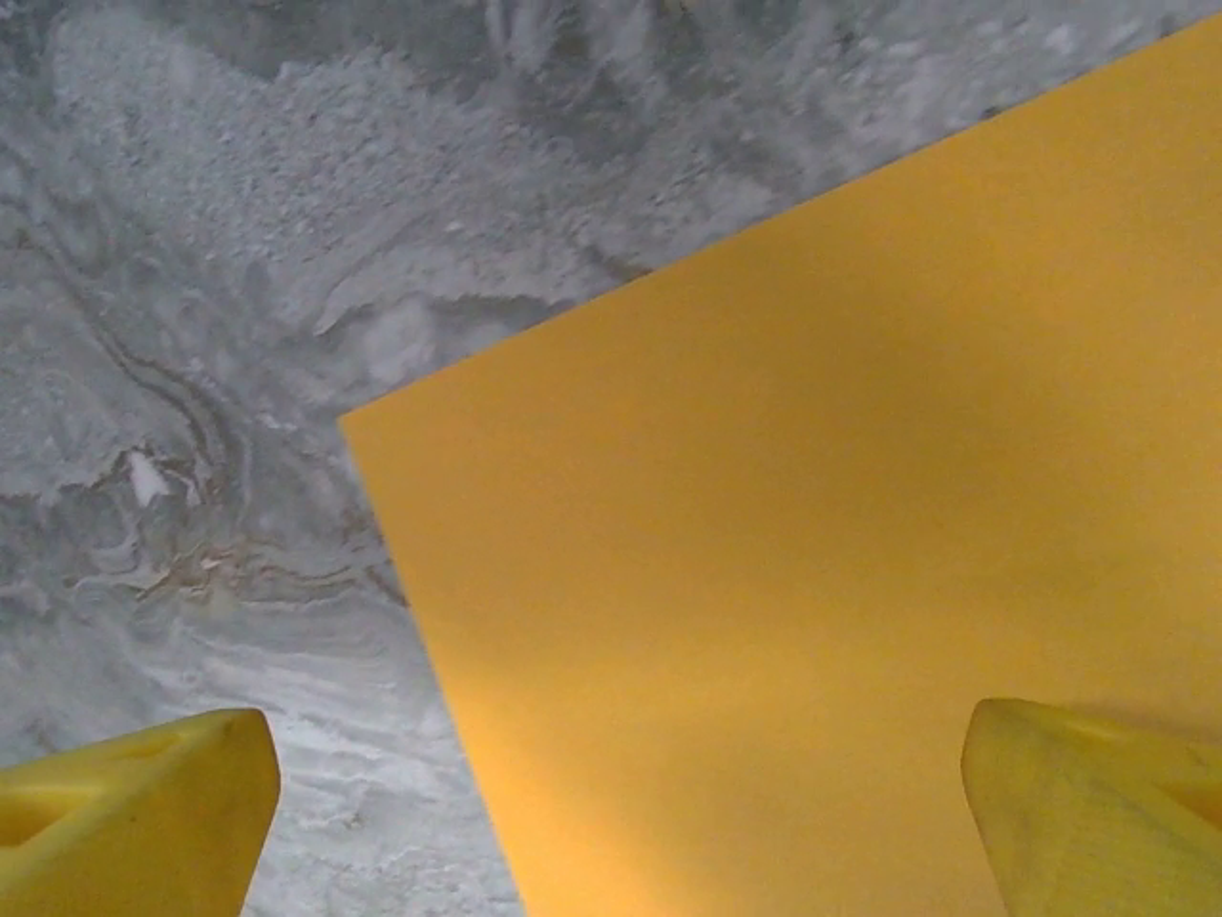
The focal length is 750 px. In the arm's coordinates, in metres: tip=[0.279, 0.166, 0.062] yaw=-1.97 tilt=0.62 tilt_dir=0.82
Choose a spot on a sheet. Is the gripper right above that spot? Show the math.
Sheet: at (821, 574)
Going straight down, the gripper lands at: (770, 604)
Gap right in the picture ≈ 0.009 m
Gap up in the picture ≈ 0.008 m
Picture right, in the arm's axes = (cos(yaw), sin(yaw)) = (cos(-1.97), sin(-1.97)) = (-0.389, -0.921)
Picture up, in the arm's axes = (-sin(yaw), cos(yaw)) = (0.921, -0.389)
Move = gap right × picture right + gap up × picture up = 0.009 × (-0.389, -0.921) + 0.008 × (0.921, -0.389) = (0.004, -0.011) m
Target = tip + move = (0.279, 0.166) + (0.004, -0.011) = (0.283, 0.155) m
Distance to move = √(0.004² + (-0.011)²) = 0.012 m
Lined up (within 0.02 m)? 0.012 < 0.02, so yes
